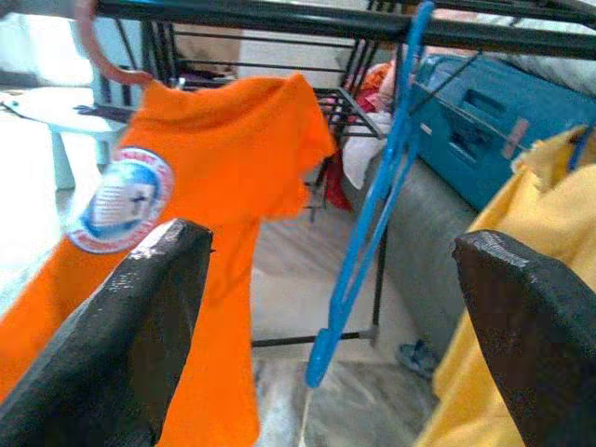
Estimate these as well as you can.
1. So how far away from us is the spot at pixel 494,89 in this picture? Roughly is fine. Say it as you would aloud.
seven hundred fifty millimetres
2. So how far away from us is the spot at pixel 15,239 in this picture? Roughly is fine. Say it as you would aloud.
one thousand one hundred eighty-five millimetres
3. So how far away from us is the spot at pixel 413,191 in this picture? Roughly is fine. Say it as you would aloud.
nine hundred thirty millimetres
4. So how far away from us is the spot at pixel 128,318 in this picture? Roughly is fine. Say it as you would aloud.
sixty-one millimetres
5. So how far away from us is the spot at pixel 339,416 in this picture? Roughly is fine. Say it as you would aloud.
eight hundred fifty-three millimetres
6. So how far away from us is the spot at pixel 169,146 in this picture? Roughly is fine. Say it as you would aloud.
three hundred three millimetres
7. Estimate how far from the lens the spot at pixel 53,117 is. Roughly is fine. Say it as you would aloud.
one thousand three hundred six millimetres
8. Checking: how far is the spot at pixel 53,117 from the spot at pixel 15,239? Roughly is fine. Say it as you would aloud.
four hundred thirty-six millimetres
